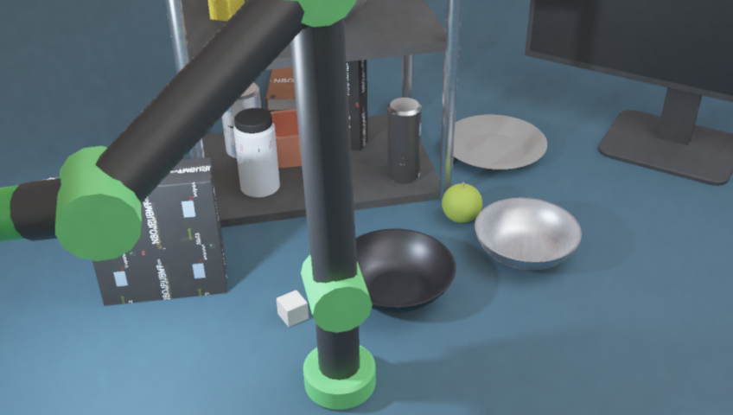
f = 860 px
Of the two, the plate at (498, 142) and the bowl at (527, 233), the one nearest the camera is the bowl.
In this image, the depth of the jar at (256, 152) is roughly 1.32 meters.
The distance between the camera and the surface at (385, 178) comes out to 1.42 meters.
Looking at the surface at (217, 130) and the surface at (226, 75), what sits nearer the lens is the surface at (226, 75).
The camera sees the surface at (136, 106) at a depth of 1.65 meters.
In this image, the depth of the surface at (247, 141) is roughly 1.31 meters.
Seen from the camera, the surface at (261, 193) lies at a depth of 1.37 meters.
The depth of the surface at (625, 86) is 1.69 meters.
